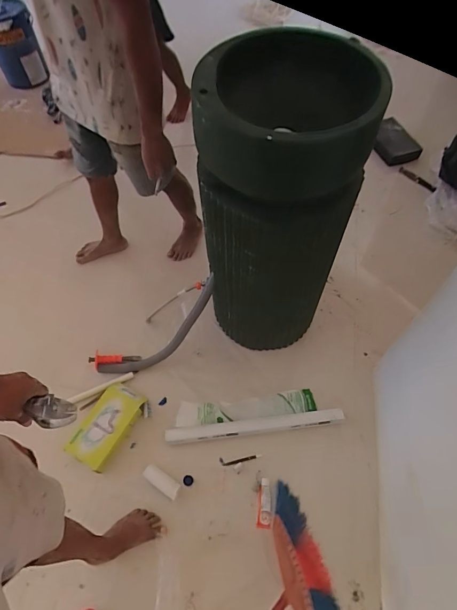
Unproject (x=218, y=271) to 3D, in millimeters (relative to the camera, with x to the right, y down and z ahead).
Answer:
(-31, -100, 1129)

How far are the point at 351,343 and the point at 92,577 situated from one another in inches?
44.11

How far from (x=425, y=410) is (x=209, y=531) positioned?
0.737 meters

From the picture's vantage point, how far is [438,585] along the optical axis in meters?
1.001

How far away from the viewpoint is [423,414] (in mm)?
1111

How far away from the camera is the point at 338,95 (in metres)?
0.854

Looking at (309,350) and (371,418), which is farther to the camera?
(309,350)

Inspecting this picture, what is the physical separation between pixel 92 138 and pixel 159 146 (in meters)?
0.285

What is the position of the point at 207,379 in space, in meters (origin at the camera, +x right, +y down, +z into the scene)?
(-0.076, 0.268, 1.355)

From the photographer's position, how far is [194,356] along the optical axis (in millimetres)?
1393

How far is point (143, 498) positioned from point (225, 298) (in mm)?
670

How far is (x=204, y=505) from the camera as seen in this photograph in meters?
1.169

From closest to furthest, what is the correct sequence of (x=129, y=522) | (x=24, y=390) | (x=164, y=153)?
(x=24, y=390)
(x=164, y=153)
(x=129, y=522)

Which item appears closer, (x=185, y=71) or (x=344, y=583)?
(x=344, y=583)

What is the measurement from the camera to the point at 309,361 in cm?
140.7

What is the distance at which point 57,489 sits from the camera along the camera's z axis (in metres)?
0.837

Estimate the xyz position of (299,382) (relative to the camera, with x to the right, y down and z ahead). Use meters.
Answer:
(0.258, 0.281, 1.364)

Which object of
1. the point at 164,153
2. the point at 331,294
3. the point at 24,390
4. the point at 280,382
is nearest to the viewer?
the point at 24,390

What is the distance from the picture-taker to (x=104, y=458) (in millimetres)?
1221

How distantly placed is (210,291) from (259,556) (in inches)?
31.75

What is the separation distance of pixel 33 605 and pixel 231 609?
54.6cm

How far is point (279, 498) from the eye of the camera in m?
0.994

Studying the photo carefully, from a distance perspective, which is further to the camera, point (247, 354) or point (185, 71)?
point (185, 71)
